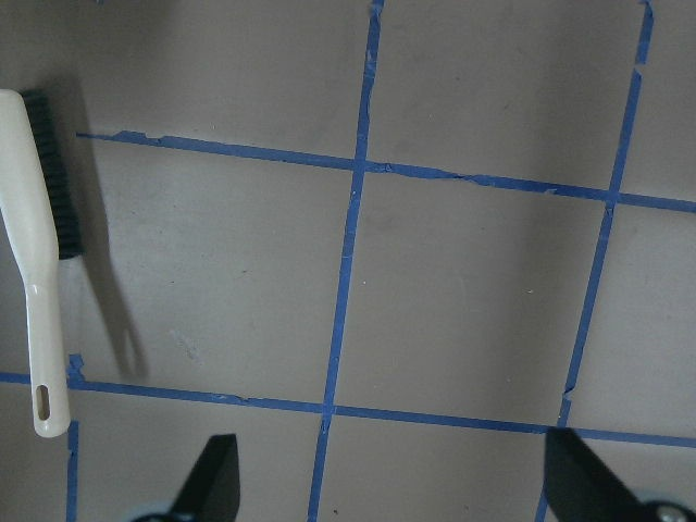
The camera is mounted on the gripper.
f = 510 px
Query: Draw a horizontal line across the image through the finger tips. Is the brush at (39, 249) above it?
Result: yes
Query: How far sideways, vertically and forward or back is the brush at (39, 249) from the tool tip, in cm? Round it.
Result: left by 27, up by 4 and forward by 26
